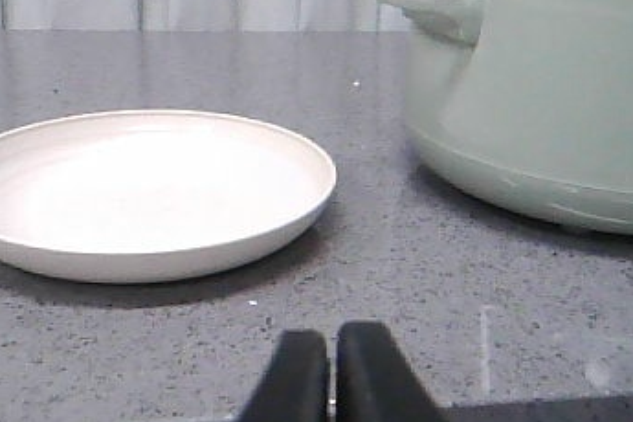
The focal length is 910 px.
My fingers vs the white plate at x=116, y=195: how far apart, left to right (meters)?
0.105 meters left.
Horizontally speaking, is the pot right of the tool tip? (Y/N)
Y.
How far off is the pot from whoever took this picture (meters)?
0.425 meters.
What is the remaining forward travel for the fingers to reach the white plate at x=116, y=195 (meters)?
0.347 meters.
